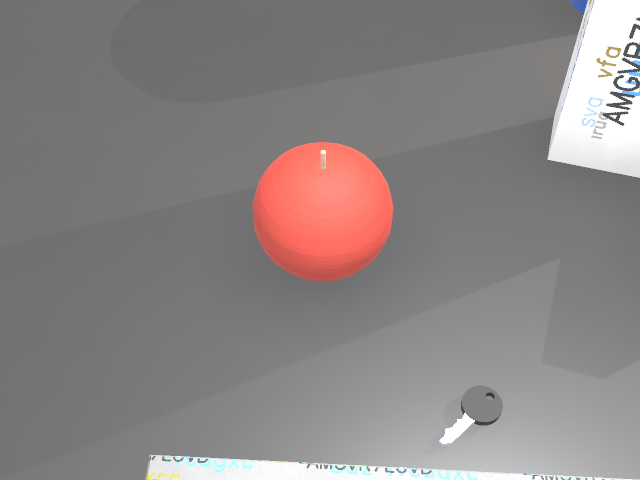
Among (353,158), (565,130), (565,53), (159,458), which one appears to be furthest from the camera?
(565,53)

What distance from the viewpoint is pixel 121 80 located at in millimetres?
538

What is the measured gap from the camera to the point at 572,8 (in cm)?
58.4

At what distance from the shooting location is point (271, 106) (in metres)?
0.53

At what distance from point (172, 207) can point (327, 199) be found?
0.11 m

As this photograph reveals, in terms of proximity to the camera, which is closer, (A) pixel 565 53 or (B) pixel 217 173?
(B) pixel 217 173

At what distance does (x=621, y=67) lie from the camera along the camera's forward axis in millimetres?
437

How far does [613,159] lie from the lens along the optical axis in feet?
1.59

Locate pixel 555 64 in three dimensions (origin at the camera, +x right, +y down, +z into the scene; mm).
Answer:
(146, -109, 549)

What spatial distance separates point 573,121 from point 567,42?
0.11m

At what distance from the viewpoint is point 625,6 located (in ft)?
1.35

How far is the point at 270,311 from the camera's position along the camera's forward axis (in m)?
0.43

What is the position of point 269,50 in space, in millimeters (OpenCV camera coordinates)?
(-32, -119, 556)

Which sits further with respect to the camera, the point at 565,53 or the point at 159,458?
the point at 565,53

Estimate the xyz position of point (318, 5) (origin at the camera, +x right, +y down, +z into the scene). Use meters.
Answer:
(-0.001, -0.155, 0.585)

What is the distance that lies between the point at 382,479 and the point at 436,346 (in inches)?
4.83

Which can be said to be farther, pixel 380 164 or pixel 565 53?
pixel 565 53

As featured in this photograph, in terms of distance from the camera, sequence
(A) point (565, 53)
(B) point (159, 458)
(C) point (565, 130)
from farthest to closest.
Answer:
(A) point (565, 53) → (C) point (565, 130) → (B) point (159, 458)

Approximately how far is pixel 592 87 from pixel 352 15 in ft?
0.61

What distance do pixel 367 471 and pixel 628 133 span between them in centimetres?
25.5

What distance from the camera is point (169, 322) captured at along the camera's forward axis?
430mm

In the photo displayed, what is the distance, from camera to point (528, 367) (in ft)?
1.36

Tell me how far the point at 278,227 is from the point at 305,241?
0.01m
